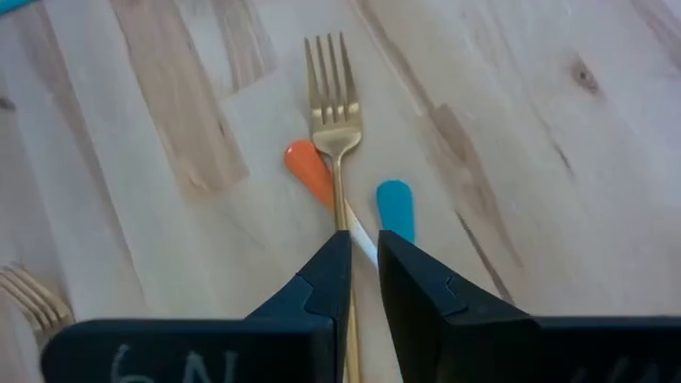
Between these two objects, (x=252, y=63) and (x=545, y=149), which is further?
(x=252, y=63)

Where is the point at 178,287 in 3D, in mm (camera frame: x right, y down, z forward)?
(-89, 54, 192)

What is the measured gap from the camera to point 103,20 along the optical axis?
224 mm

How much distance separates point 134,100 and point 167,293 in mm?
119

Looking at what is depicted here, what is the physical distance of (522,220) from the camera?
162 millimetres

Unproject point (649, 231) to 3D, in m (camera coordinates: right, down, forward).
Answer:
(0.138, 0.018, 0.152)

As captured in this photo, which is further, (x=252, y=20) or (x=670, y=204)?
(x=252, y=20)

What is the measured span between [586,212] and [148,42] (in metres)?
0.26

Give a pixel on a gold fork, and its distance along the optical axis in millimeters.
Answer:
(331, 96), 187 millimeters

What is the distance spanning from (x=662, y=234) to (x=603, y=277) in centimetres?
3.1

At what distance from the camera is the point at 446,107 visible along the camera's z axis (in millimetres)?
174

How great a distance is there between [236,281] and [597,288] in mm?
174

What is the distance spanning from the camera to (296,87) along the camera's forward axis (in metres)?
0.19

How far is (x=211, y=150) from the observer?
7.78 inches

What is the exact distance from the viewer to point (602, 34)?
0.16 metres

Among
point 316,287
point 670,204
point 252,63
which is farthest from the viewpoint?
point 252,63

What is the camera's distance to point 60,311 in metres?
0.20

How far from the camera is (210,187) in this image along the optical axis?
7.68 inches
